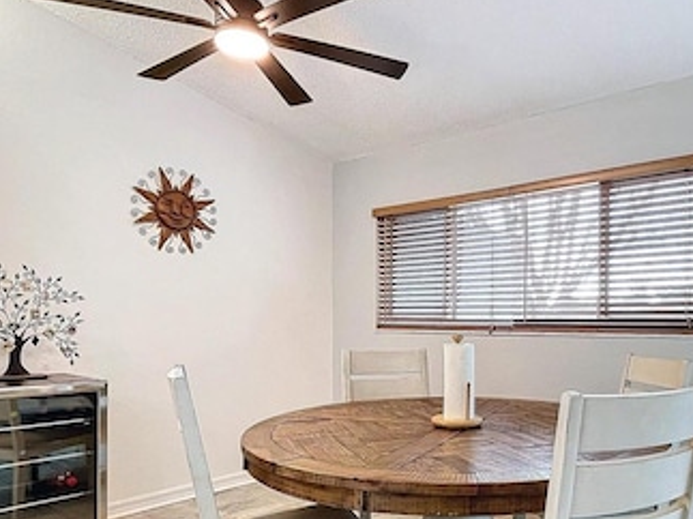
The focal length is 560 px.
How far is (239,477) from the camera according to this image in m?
4.13

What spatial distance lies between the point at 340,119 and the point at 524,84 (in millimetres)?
1370

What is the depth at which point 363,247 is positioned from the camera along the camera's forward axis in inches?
174

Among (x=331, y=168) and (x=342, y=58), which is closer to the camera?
(x=342, y=58)

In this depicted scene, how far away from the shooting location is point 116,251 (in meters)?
3.72

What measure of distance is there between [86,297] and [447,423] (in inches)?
96.7

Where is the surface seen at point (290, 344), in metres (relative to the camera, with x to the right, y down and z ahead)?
(-0.36, 0.66, 4.41)

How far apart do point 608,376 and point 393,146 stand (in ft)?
7.37

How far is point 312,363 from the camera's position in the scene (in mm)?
4506

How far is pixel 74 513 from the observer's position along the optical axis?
2934 millimetres

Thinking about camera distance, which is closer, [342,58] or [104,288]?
[342,58]

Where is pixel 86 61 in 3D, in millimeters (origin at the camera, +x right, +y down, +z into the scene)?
(-1369, -1084, 3726)

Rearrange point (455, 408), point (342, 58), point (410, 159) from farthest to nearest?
point (410, 159), point (342, 58), point (455, 408)

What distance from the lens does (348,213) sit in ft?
15.0

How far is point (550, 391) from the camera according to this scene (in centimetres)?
310

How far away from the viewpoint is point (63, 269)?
3.55m

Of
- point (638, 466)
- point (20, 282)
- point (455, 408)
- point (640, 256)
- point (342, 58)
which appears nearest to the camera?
point (638, 466)

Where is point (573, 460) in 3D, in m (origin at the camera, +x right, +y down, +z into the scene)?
(0.48, 0.42, 1.08)

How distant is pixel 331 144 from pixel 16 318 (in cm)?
223

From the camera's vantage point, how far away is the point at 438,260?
3.86 meters

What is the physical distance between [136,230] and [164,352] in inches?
30.0

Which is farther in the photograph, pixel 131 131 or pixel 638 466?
pixel 131 131

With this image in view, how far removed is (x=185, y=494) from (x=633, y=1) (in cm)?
374
